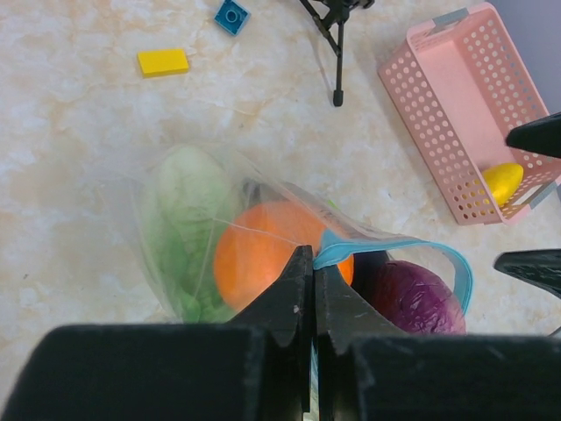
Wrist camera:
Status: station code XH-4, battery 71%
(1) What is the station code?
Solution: The station code is XH-4.
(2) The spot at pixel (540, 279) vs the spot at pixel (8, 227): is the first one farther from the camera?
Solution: No.
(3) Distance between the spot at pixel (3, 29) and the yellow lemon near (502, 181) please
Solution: About 62.6 cm apart.
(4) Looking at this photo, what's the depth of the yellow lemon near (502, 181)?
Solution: Roughly 52.7 cm from the viewpoint.
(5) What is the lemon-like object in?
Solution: The lemon-like object is in the basket.
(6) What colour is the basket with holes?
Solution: Light pink
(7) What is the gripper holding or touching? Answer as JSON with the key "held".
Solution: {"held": "clear bag with a blue rim"}
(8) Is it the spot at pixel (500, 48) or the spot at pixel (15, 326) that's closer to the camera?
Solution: Going with the spot at pixel (15, 326).
